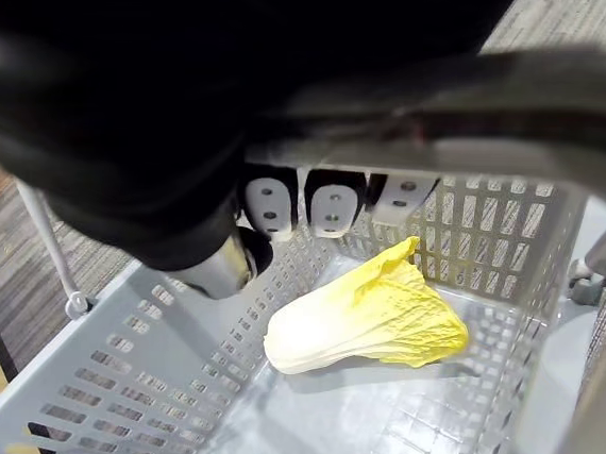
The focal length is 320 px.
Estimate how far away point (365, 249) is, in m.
0.349
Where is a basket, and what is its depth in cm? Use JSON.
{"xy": [139, 397], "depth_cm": 24.9}
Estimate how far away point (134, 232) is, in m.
0.067
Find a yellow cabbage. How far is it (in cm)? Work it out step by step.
Position in the image: (372, 324)
Opposite edges: (287, 373), (437, 293)
Apparent size = sqrt((437 - 287)**2 + (373 - 293)**2) = 170 px
Actual size ~ 15.6 cm
Depth = focal length * actual size / apparent size = 320 * 15.6 / 170 = 29.4 cm
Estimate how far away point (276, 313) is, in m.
0.330
